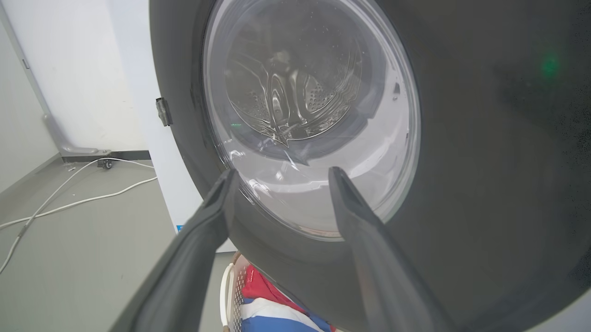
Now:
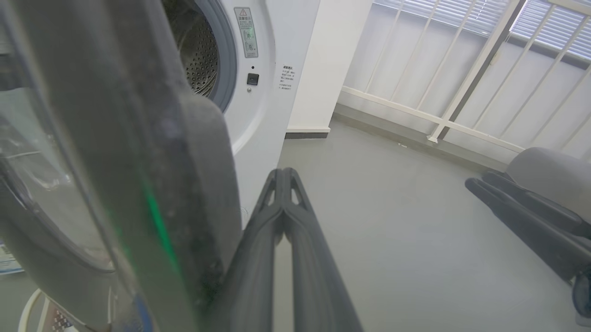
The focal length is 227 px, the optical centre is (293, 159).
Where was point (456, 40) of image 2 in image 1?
out of view
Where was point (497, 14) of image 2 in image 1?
out of view
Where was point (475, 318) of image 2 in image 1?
out of view
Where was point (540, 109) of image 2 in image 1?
out of view
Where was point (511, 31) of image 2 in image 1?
out of view
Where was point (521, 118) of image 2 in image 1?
out of view
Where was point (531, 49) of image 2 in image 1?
out of view
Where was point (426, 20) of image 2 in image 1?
out of view
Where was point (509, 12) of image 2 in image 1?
out of view
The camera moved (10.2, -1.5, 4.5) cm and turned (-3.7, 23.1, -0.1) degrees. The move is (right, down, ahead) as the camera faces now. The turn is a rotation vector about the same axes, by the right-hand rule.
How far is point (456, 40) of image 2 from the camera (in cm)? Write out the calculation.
Same point in image 1: out of view, so can't triangulate
Estimated depth ~ 143.5 cm
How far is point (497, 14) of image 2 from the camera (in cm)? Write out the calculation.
Same point in image 1: out of view, so can't triangulate
Estimated depth ~ 126.8 cm
